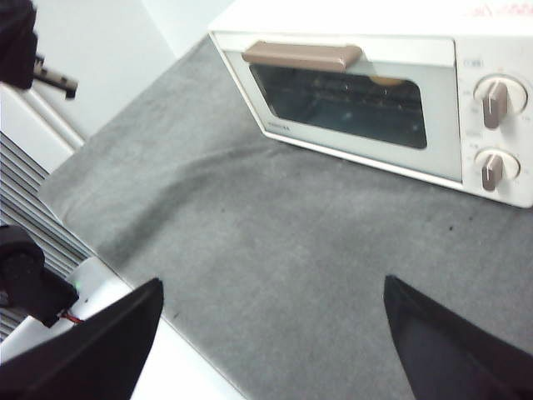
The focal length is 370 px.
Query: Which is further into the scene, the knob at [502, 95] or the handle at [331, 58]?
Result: the handle
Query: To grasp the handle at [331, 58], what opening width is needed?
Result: roughly 2.4 centimetres
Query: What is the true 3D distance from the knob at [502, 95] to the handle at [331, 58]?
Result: roughly 13.8 centimetres
